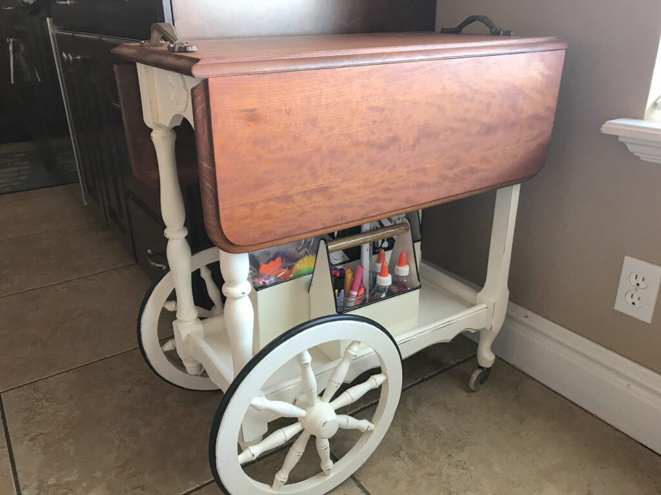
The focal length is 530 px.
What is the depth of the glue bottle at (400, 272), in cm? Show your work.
Edge pixels: (400, 252), (401, 292)
True size across the view ≈ 7.9 cm
Size in pixels = √((401 - 400)² + (292 - 252)²) = 40 px
Distance from the camera = focal length × true size / size in pixels = 530 × 7.9 / 40 = 104.7 cm
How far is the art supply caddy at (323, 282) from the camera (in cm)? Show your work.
Edge pixels: (248, 279), (420, 279)
True size across the view ≈ 32.4 cm
Size in pixels = 420 - 248 = 172 px
Distance from the camera = focal length × true size / size in pixels = 530 × 32.4 / 172 = 99.8 cm
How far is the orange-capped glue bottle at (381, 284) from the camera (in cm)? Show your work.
Edge pixels: (386, 262), (372, 301)
True size across the view ≈ 7.9 cm
Size in pixels = √((386 - 372)² + (301 - 262)²) = 41 px
Distance from the camera = focal length × true size / size in pixels = 530 × 7.9 / 41 = 102.1 cm
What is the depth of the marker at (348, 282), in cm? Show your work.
Edge pixels: (349, 267), (346, 297)
True size across the view ≈ 5.6 cm
Size in pixels = √((349 - 346)² + (297 - 267)²) = 30 px
Distance from the camera = focal length × true size / size in pixels = 530 × 5.6 / 30 = 98.9 cm
